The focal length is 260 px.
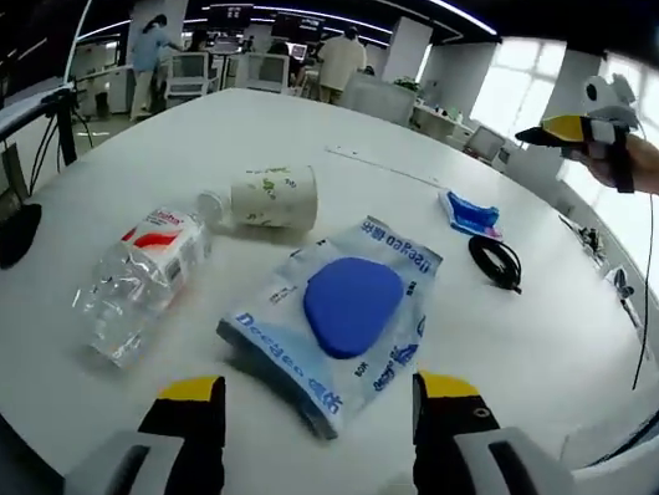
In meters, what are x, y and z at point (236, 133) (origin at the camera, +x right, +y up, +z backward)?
(-0.184, 0.232, -0.473)

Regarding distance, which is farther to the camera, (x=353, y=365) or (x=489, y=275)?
(x=489, y=275)

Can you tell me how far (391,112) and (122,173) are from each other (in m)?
1.58

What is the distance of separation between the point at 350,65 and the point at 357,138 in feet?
7.33

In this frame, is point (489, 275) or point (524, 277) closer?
point (489, 275)

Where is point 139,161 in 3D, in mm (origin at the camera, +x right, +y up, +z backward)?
(-298, 143, -321)

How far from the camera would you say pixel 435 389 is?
9.0 centimetres

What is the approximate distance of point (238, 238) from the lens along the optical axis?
25.0cm

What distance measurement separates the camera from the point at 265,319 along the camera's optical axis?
7.03 inches

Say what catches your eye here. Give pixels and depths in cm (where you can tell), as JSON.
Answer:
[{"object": "clear printed package", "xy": [280, 338]}, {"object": "paper cup", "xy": [274, 197], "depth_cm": 23.6}, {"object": "coiled black cable", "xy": [495, 263]}, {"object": "crushed clear bottle", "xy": [143, 284]}, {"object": "white table", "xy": [286, 116], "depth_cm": 65.0}, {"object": "long white power strip", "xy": [379, 166], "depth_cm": 50.9}]

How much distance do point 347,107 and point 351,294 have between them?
5.185 ft

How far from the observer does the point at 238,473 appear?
0.336ft

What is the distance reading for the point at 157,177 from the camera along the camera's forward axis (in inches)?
11.69

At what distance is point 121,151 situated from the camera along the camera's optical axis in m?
0.34

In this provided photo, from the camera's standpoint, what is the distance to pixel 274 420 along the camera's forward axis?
0.14 meters

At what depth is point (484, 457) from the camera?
4.5 centimetres

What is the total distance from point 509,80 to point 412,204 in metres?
4.22

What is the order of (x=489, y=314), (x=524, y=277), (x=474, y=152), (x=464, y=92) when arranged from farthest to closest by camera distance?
(x=464, y=92) → (x=474, y=152) → (x=524, y=277) → (x=489, y=314)
